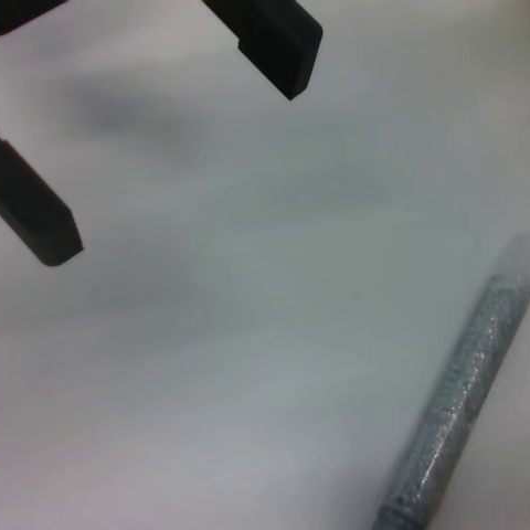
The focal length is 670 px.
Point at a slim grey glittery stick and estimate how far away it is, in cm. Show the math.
Position in the image: (466, 399)
Edges: (440, 373), (487, 395)
Size in the image = √((487 - 440)² + (395 - 373)²) = 52 px
Real size ≈ 1.5 cm
Depth = focal length · real size / size in the image = 670 · 1.5 / 52 = 19.3 cm
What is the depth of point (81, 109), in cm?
23.9
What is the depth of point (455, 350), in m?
0.205
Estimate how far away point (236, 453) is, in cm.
19.7
